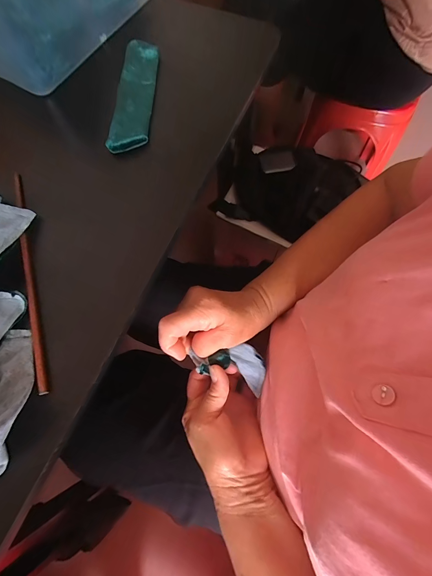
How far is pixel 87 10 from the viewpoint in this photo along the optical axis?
347 millimetres

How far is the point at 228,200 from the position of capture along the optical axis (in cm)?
62.6

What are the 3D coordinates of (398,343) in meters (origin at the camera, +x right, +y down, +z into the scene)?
(0.117, 0.036, 0.181)

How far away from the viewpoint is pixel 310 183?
59.3 centimetres

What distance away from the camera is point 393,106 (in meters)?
0.805

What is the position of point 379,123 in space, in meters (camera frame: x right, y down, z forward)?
(0.456, -0.457, 0.782)

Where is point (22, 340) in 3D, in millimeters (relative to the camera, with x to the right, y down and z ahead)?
(-173, 47, 252)

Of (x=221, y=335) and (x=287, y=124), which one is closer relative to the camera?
(x=221, y=335)

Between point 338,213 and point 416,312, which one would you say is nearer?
point 416,312

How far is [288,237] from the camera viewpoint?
60.5cm

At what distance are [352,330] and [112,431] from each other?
1.056 feet

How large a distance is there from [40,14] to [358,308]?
17.56 inches

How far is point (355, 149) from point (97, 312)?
1.290 meters

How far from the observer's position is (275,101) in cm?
117.9

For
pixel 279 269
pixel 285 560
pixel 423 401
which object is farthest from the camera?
pixel 279 269

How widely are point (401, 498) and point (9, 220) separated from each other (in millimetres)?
370

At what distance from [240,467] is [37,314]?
0.235 metres

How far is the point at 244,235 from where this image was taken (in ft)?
2.069

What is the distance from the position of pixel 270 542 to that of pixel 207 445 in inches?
3.54

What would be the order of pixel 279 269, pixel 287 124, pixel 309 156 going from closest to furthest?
1. pixel 279 269
2. pixel 309 156
3. pixel 287 124

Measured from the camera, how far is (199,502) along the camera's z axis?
13.08 inches

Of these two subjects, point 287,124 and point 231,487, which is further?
point 287,124

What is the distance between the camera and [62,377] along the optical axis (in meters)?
0.255
